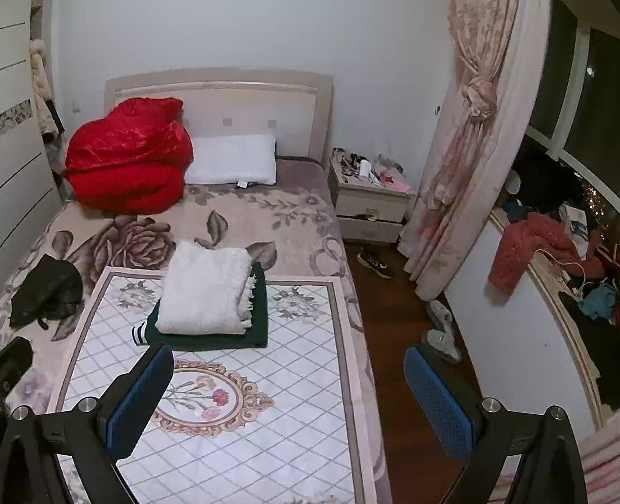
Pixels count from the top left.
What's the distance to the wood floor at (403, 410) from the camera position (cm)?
It's about 108.5 cm away.
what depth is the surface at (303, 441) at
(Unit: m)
Roughly 0.607 m from the viewpoint.
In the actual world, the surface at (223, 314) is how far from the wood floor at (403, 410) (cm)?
That's roughly 95.9 cm.
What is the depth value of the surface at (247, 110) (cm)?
Roughly 158.7 cm from the viewpoint.
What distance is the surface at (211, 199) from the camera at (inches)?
Close to 53.9 in.
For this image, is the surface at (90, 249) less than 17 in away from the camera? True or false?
false
